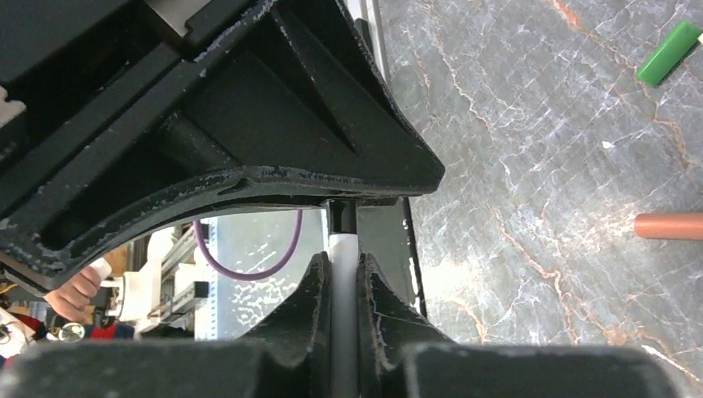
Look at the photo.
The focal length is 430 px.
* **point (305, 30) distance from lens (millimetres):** 122
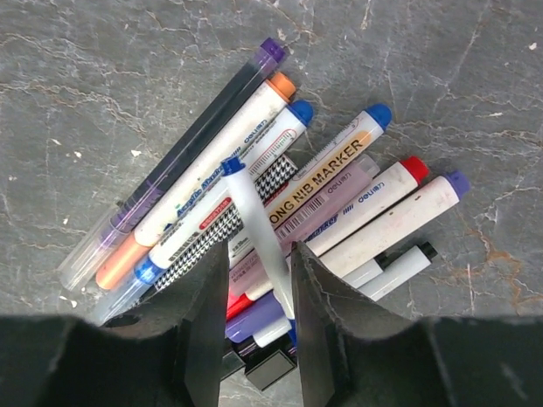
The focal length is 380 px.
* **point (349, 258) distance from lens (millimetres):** 163
